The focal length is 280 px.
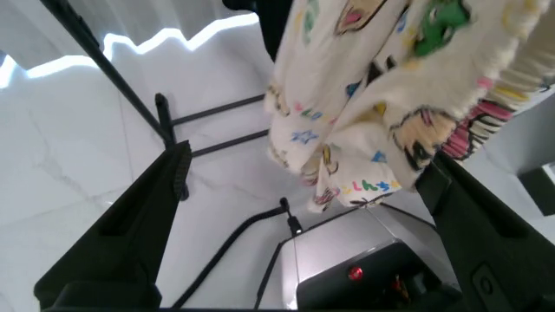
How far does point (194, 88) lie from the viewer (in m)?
1.044

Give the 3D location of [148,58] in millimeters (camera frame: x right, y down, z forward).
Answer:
(-492, -385, 1074)

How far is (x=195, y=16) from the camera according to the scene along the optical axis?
3.481 ft

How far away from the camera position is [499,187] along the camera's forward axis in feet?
3.113

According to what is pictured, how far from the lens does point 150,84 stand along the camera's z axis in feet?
3.414

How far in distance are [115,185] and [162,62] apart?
1.612 feet

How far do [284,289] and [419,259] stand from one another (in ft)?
0.990

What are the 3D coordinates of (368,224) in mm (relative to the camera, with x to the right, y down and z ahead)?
(207, 147, 637)

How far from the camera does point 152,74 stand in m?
1.054

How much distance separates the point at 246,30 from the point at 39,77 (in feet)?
2.589

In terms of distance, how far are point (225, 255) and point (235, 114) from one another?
479 mm

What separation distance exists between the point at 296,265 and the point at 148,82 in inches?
33.49

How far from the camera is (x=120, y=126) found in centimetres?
97.7

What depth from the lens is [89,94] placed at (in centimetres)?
101.3

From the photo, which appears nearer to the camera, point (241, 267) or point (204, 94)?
point (241, 267)

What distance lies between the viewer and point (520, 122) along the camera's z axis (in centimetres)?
103.2

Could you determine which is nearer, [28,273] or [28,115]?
[28,273]

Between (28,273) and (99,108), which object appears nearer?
(28,273)

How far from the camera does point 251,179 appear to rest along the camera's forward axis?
932mm

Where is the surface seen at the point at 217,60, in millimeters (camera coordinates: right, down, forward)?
(-231, -380, 1085)

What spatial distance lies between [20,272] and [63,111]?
527 mm
